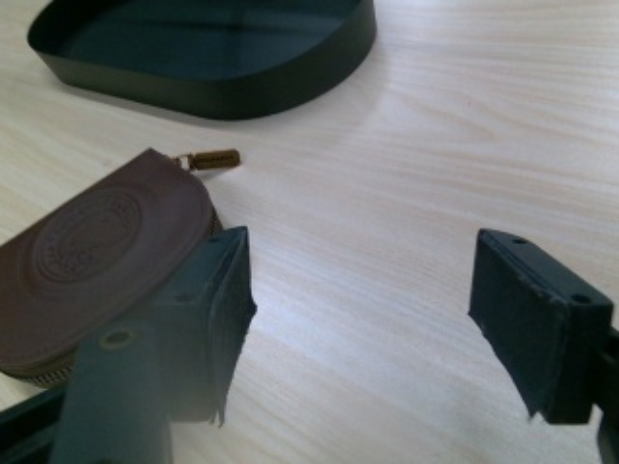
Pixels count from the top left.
the brown leather zip pouch seen at [80, 261] camera depth (cm): 17.8
the black oval tray seen at [206, 58] z distance from camera (cm): 30.6
depth order the surface at [2, 176] vs the surface at [492, 283] - farther: surface at [2, 176]
the surface at [22, 205] distance from lens (cm): 25.9
